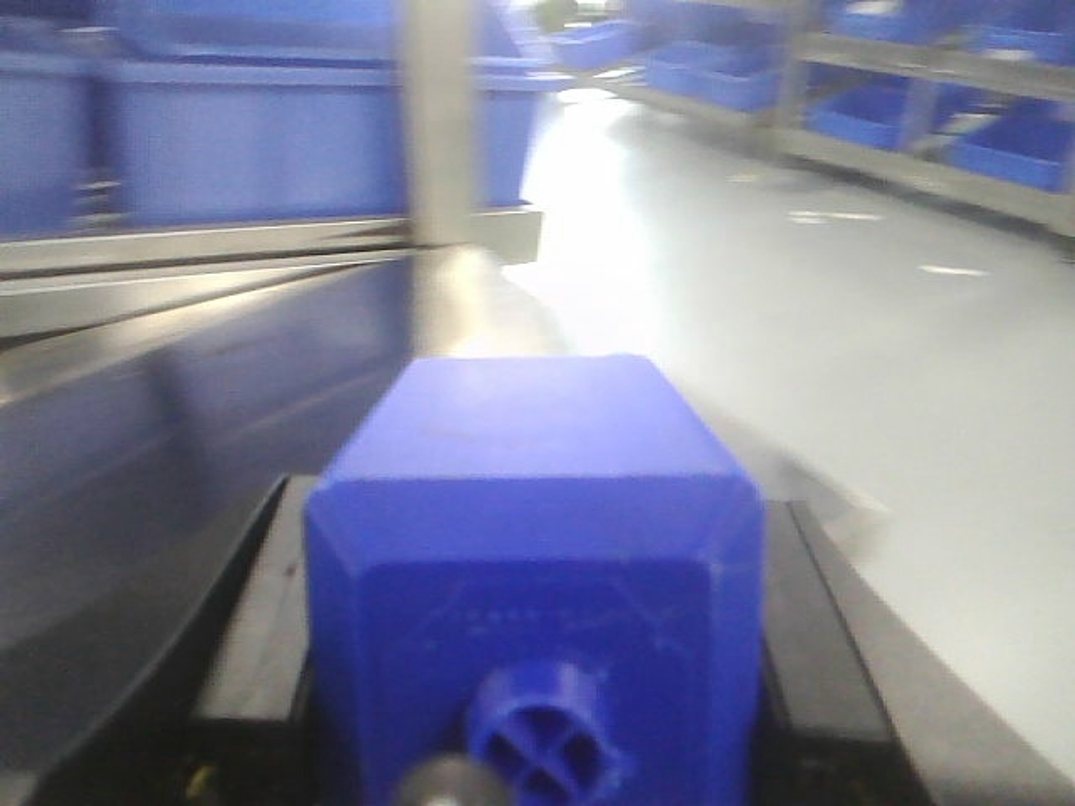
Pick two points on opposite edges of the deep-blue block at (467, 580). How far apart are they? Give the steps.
Real span: about 4.1 cm
Edge pixels: (309, 580), (760, 580)
Span in pixels = 760 - 309 = 451 px
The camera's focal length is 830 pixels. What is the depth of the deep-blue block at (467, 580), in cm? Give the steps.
Depth = focal length * real span / span in pixels = 830 * 4.1 / 451 = 7.5 cm
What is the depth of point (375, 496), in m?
0.078
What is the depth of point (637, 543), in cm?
7.3
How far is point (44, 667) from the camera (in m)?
0.071
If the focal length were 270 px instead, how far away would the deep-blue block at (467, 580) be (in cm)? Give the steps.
Depth = focal length * real span / span in pixels = 270 * 4.1 / 451 = 2.5 cm
